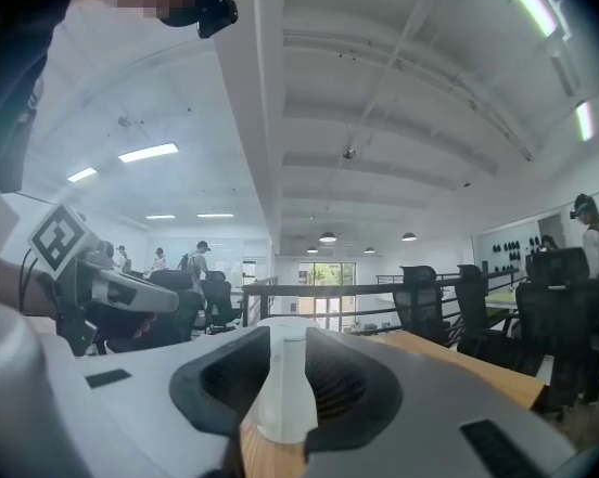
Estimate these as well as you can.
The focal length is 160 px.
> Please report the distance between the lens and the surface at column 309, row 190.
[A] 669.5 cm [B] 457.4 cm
B
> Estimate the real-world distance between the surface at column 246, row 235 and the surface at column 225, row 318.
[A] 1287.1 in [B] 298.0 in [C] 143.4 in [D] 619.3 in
C
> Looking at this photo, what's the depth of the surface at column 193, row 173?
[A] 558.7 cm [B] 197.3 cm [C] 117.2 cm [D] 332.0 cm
D
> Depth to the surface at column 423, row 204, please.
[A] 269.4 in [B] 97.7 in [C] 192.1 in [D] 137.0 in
C
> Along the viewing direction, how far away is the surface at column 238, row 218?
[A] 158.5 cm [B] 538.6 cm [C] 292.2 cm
B
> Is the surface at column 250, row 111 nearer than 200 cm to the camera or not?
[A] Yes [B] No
A
